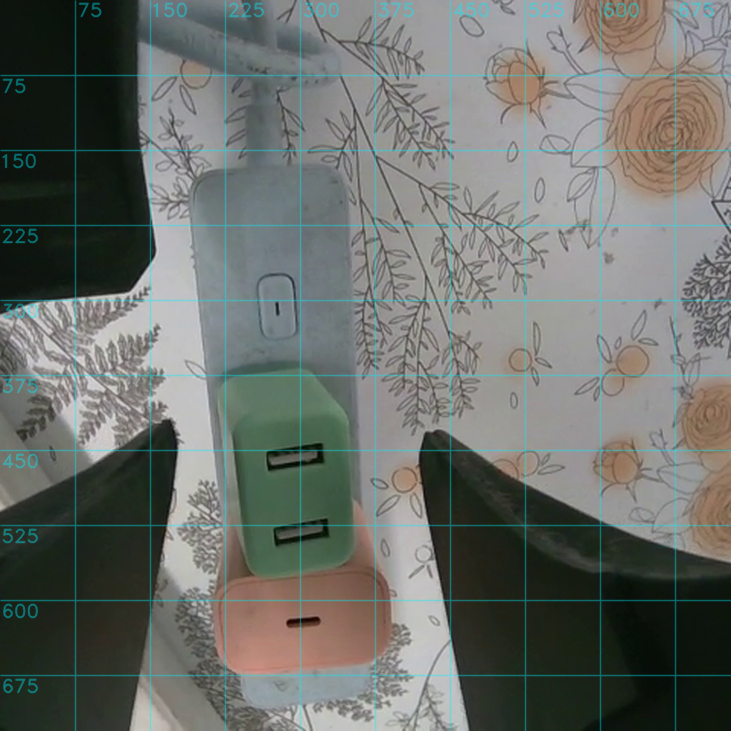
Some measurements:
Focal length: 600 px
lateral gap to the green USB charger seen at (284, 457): 0.3 cm left
